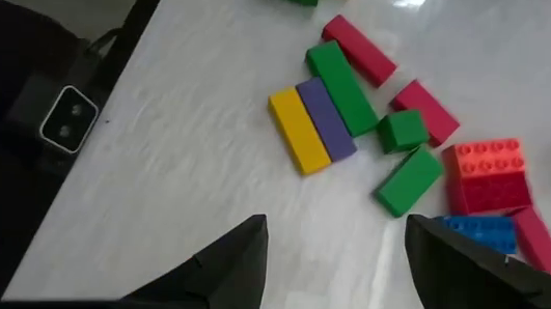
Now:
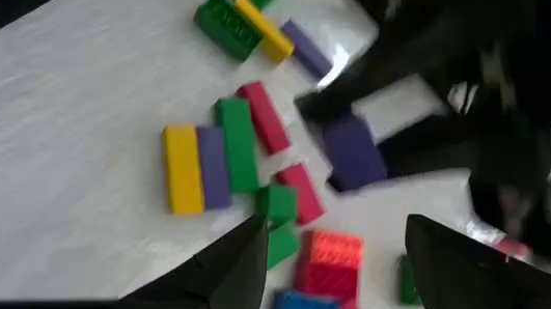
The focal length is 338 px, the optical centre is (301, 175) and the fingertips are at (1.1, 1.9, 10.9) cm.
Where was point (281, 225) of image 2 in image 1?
[416, 150]
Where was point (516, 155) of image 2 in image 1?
out of view
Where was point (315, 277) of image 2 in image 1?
[473, 194]
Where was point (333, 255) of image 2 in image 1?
[486, 165]
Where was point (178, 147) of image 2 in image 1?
[287, 113]
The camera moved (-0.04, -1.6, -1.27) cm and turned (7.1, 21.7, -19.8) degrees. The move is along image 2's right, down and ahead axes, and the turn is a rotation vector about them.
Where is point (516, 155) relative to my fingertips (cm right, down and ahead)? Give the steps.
In image 1: out of view, so can't triangulate
Depth: about 13.2 cm
Right of the camera = (x - centre x) * depth / focal length = (516 - 301) * 13.2 / 338 = 8.4 cm
Down from the camera = (y - centre y) * depth / focal length = (155 - 175) * 13.2 / 338 = -0.8 cm
From the fingertips = (right, down, depth) - fingertips = (8.4, -0.8, 13.2) - (1.1, 1.9, 10.9) = (7.3, -2.7, 2.3) cm
Between the fingers? no
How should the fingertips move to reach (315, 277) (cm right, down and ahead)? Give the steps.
In image 1: (473, 194)
Lens distortion: small
With the camera's turn undone = (473, 194) rotated by (-7.1, -21.7, 19.8) degrees = (315, 264)
Shift in y = 264 - 277 = -13 px
Pixels from centre = 264 - 175 = 89 px
Depth = (focal length * move down - pixels from centre * move ahead) / shift = (338 * (-1.6) - 89 * (-1.27)) / (-13) = (-540.8 - (-113.03)) / (-13) = -427.77 / (-13) = 32.9 cm
Right of the camera = (x - centre x) * depth / focal length = (315 - 301) * 32.9 / 338 = 1.4 cm
Down from the camera = (y - centre y) * depth / focal length = (277 - 175) * 32.9 / 338 = 9.9 cm
From the fingertips = (right, down, depth) - fingertips = (1.4, 9.9, 32.9) - (1.1, 1.9, 10.9) = (0.3, 8.0, 22.0) cm
Between the fingers? no
